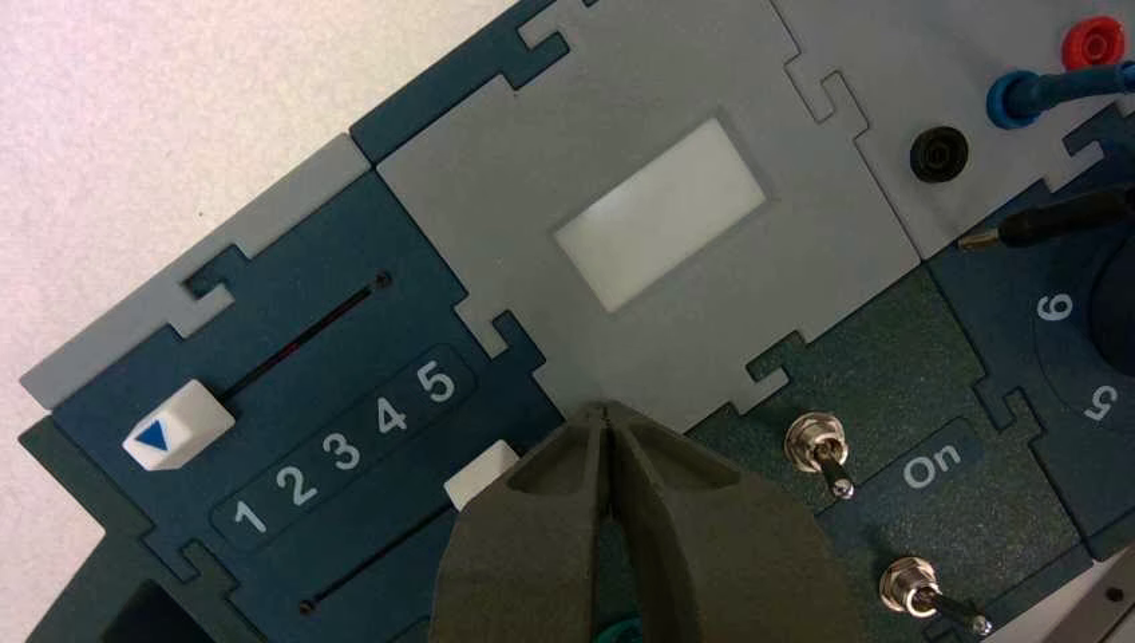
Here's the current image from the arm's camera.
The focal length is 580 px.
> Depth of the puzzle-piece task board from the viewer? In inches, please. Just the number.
5.6
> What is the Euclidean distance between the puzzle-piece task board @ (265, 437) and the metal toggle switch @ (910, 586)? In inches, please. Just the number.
6.9
